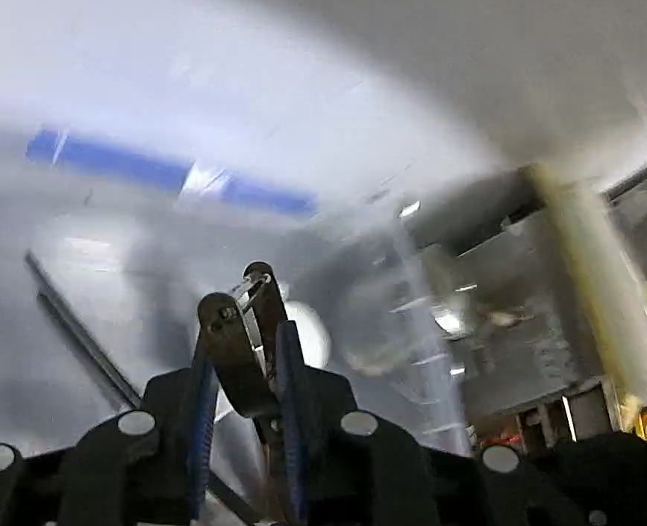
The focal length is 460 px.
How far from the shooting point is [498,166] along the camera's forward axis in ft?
1.729

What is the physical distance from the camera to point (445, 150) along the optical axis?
45.9 cm

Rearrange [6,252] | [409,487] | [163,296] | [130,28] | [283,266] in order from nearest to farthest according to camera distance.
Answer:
[409,487] < [130,28] < [6,252] < [163,296] < [283,266]

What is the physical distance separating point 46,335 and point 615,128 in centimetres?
69.4

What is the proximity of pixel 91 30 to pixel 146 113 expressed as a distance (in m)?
0.082

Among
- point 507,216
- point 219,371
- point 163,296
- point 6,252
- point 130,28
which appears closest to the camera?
point 219,371

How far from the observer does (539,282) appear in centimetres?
57.8

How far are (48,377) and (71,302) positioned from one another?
65 mm

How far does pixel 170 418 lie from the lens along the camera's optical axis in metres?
0.084

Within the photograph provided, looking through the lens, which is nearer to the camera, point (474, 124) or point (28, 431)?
point (28, 431)

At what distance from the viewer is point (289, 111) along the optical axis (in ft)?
1.111

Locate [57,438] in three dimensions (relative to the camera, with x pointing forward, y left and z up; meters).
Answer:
(0.265, 0.179, -0.127)

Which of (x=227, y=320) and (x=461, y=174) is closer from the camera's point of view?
(x=227, y=320)

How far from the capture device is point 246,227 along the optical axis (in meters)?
0.493

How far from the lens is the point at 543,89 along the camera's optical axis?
399 mm

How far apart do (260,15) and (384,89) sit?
0.130 meters

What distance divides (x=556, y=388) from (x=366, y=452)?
584mm

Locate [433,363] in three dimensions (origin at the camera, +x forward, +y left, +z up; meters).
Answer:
(0.424, -0.106, -0.095)

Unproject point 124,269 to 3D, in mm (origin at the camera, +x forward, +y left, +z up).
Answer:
(367, 168, -7)

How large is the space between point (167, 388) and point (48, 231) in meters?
0.305

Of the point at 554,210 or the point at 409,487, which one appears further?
the point at 554,210

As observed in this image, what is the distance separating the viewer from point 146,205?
15.94 inches

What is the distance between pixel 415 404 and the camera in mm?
440
